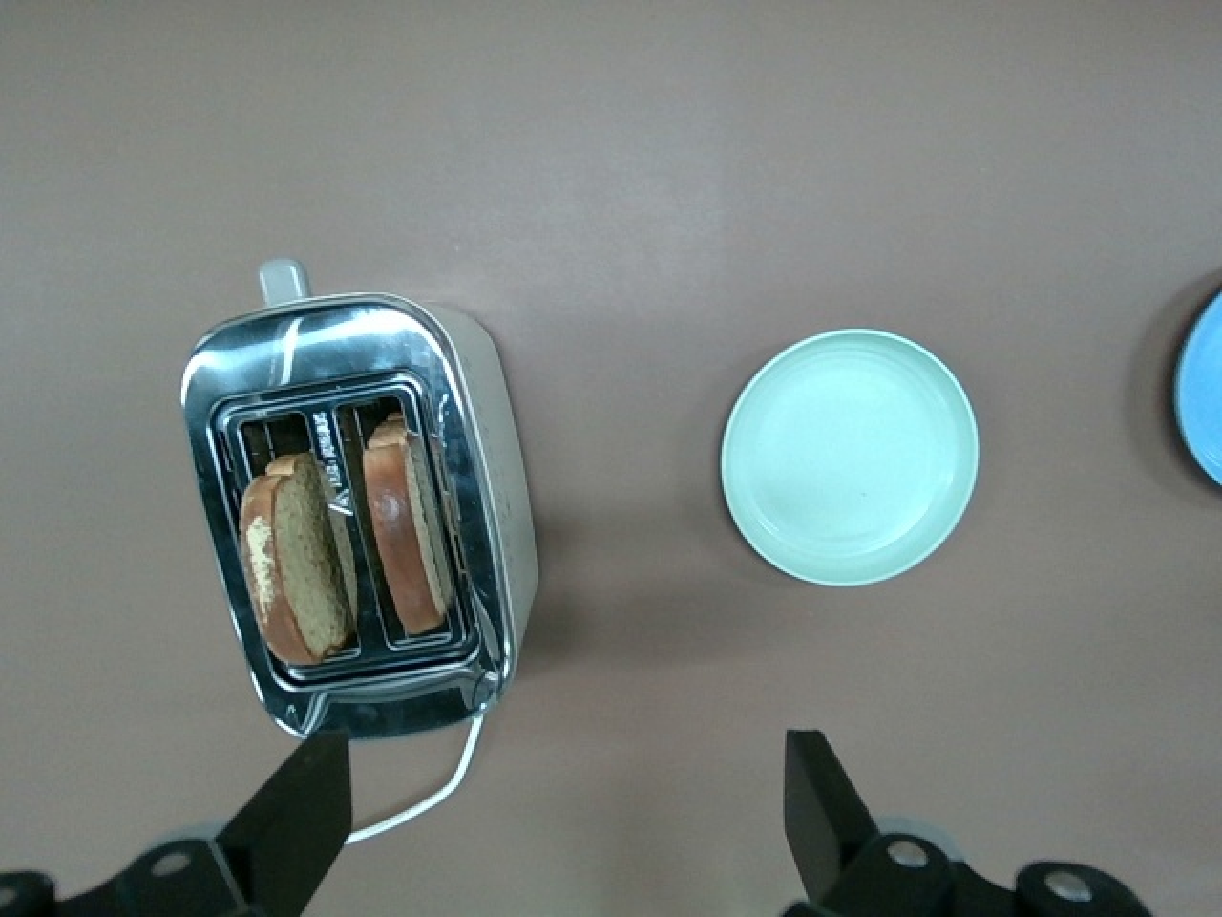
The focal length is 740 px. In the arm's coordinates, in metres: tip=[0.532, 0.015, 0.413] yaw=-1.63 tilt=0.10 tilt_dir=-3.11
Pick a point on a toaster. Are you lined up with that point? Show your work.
Toaster: pixel (302, 373)
Spot straight below the gripper: (598, 444)
Gap right in the picture ~ -0.149 m
Gap up in the picture ~ 0.071 m
Picture right, in the arm's axes = (cos(yaw), sin(yaw)) = (cos(-1.63), sin(-1.63)) = (-0.059, -0.998)
Picture up, in the arm's axes = (-sin(yaw), cos(yaw)) = (0.998, -0.059)
Move = gap right * picture right + gap up * picture up = -0.149 * (-0.059, -0.998) + 0.071 * (0.998, -0.059) = (0.080, 0.145) m
Target = tip + move = (0.532, 0.015) + (0.080, 0.145) = (0.612, 0.160) m
Distance to move = sqrt(0.080**2 + 0.145**2) = 0.166 m
Lined up (within 0.02 m)? 0.166 >= 0.02, so no
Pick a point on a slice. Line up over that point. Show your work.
Slice: pixel (291, 558)
Spot straight below the gripper: (598, 444)
Gap right in the picture ~ -0.150 m
Gap up in the picture ~ -0.019 m
Picture right, in the arm's axes = (cos(yaw), sin(yaw)) = (cos(-1.63), sin(-1.63)) = (-0.059, -0.998)
Picture up, in the arm's axes = (-sin(yaw), cos(yaw)) = (0.998, -0.059)
Move = gap right * picture right + gap up * picture up = -0.150 * (-0.059, -0.998) + (-0.019) * (0.998, -0.059) = (-0.010, 0.151) m
Target = tip + move = (0.532, 0.015) + (-0.010, 0.151) = (0.522, 0.166) m
Distance to move = sqrt((-0.010)**2 + 0.151**2) = 0.151 m
Lined up before moving (within 0.02 m)? 0.151 >= 0.02, so no
